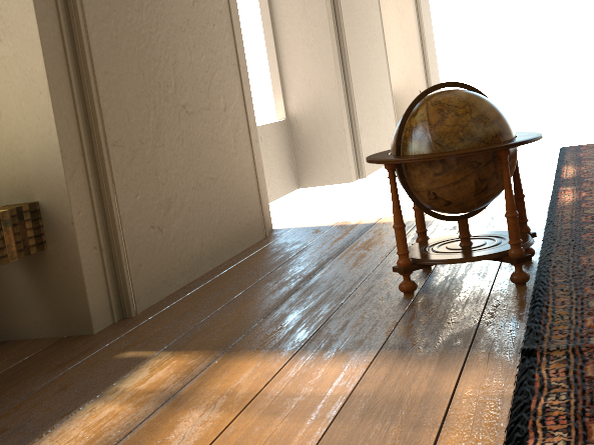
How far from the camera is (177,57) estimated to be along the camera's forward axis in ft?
26.9

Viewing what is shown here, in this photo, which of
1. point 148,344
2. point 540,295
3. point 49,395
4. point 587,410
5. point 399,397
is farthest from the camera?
point 148,344

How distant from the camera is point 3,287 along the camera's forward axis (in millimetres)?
6780

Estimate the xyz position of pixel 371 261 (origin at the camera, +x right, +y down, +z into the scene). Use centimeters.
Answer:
(64, 33, 765)

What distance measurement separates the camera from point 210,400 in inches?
186

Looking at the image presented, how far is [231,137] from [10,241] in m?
3.46

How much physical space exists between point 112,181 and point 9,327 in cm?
135

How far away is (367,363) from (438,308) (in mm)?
1058

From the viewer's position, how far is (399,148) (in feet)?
20.4

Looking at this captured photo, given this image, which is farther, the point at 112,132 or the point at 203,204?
the point at 203,204

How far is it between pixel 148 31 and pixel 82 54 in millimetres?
1123

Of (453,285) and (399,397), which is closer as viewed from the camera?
(399,397)

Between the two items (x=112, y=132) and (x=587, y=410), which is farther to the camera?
(x=112, y=132)

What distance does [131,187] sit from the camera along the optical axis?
7158mm

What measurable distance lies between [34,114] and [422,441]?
3976 mm

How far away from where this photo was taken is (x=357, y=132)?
14.2m

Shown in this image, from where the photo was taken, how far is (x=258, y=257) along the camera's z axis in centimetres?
869

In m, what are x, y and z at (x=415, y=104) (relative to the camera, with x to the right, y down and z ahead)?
(0.84, -0.84, 6.24)

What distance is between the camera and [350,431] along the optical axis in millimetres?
4019

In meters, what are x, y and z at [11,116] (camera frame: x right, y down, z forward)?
(-2.08, -0.77, 6.49)

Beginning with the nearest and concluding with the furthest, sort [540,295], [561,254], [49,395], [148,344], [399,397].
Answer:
1. [399,397]
2. [49,395]
3. [540,295]
4. [148,344]
5. [561,254]

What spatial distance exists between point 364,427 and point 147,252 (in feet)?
12.0

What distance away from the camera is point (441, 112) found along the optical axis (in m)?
6.08
